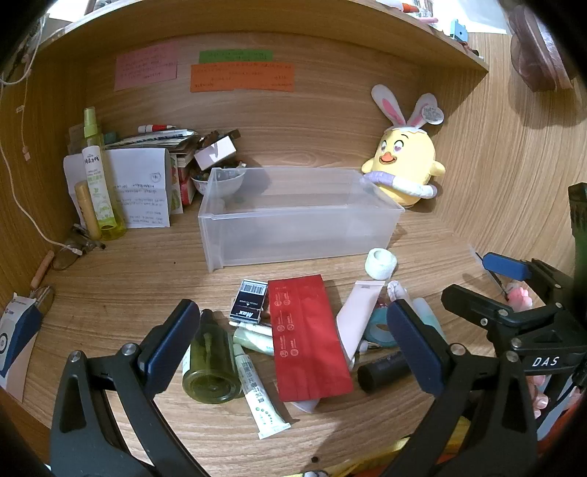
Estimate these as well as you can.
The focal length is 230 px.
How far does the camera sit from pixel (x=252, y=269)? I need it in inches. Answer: 10.7 in.
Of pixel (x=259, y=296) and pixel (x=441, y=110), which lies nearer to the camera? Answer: Pixel (x=259, y=296).
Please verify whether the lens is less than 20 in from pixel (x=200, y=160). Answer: Yes.
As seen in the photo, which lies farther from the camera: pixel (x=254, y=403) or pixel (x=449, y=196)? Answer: Pixel (x=449, y=196).
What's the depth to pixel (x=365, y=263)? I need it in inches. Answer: 11.7 in.
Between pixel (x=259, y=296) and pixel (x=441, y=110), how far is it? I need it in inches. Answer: 20.6 in.
